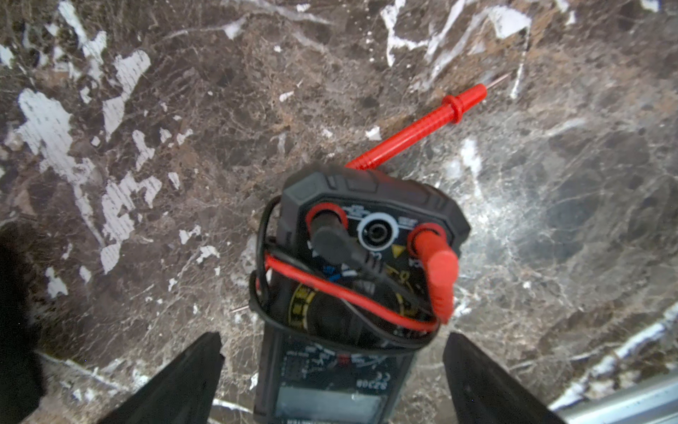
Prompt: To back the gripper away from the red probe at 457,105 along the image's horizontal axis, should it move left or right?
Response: left

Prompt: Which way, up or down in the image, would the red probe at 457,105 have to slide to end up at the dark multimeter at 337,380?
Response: down

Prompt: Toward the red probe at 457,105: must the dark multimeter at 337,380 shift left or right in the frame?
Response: right

